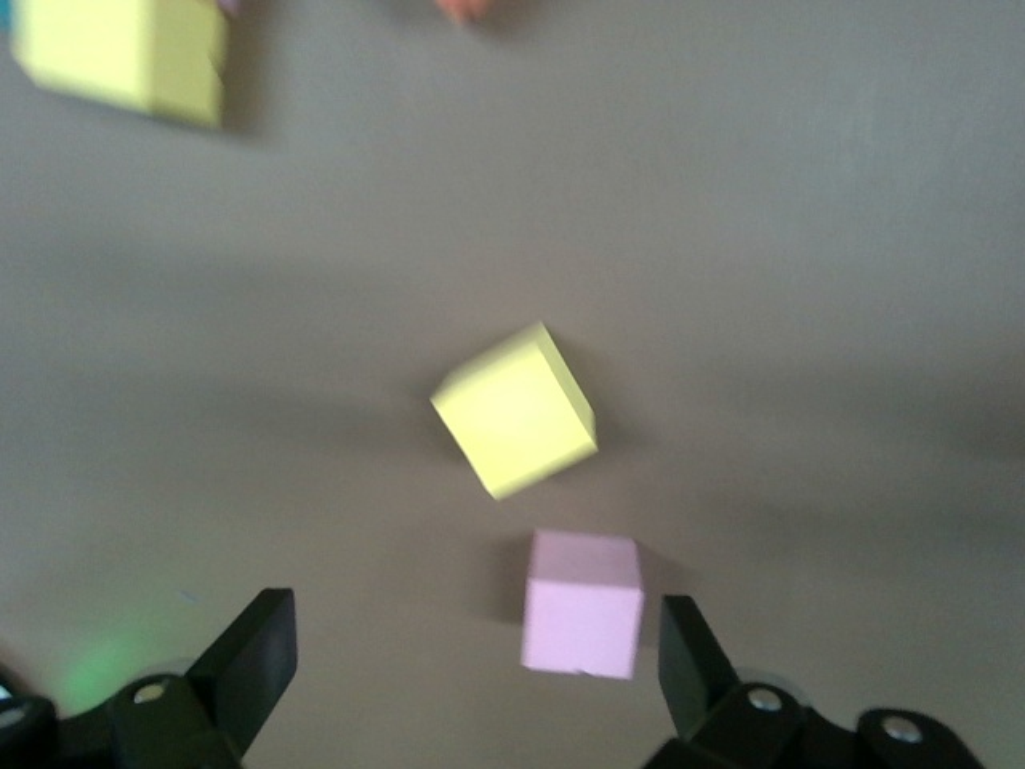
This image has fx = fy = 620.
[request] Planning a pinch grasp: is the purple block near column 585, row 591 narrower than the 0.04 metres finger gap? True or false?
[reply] false
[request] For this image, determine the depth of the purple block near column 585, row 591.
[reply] The distance from the camera to the purple block near column 585, row 591 is 0.346 metres.
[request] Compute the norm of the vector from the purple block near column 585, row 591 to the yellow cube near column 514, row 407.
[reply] The real-world distance between the purple block near column 585, row 591 and the yellow cube near column 514, row 407 is approximately 0.114 metres.
